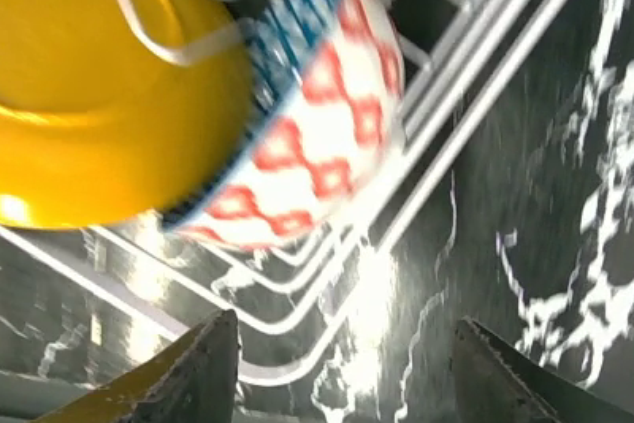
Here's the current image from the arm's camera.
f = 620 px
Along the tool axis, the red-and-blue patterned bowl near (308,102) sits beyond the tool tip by 8.1 cm.
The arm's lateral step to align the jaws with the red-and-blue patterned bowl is 1.0 cm left.
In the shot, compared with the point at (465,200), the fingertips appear lower.
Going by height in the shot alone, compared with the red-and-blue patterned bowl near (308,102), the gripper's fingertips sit lower.
